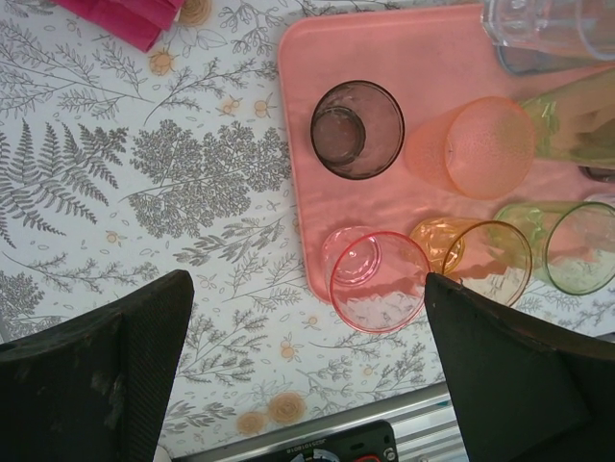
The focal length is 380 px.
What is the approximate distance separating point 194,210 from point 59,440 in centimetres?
29.2

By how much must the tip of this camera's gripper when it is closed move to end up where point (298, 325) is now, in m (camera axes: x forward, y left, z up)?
(0.242, 0.007, -0.079)

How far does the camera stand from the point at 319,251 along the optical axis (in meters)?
0.376

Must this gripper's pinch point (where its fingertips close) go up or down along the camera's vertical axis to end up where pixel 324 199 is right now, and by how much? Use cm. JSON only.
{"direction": "up", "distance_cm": 5.0}

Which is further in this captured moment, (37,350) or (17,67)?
(17,67)

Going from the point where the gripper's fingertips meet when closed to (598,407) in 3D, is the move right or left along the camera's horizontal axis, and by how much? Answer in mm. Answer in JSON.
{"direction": "right", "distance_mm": 46}

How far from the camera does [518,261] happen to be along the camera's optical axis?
1.060 feet

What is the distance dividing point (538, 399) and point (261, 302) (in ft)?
1.051

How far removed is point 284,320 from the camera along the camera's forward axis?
15.27 inches

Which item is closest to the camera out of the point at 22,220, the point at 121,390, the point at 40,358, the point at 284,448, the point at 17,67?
the point at 40,358

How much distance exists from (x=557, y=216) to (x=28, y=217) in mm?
459

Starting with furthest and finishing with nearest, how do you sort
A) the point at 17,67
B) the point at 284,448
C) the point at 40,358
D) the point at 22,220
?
1. the point at 284,448
2. the point at 22,220
3. the point at 17,67
4. the point at 40,358

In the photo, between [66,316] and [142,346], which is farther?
[66,316]

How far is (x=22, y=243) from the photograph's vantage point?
1.094 ft

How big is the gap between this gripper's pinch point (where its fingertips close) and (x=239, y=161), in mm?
228

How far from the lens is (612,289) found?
0.449 m

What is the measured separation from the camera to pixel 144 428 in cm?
10.7

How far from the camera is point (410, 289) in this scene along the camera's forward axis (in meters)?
0.387

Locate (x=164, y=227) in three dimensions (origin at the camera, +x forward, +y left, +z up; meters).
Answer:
(0.351, 0.130, 0.004)

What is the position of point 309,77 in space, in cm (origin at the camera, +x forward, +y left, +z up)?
(34.5, -0.6, 14.2)

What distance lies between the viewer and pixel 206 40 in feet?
1.079

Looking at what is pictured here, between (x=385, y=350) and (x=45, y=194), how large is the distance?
1.207 ft

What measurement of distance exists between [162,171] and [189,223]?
0.053m

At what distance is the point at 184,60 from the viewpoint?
12.94 inches

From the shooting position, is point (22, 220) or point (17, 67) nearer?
point (17, 67)

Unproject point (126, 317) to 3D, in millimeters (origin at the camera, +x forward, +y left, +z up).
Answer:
(96, 46, -22)

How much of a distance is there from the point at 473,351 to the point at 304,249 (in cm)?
26.4
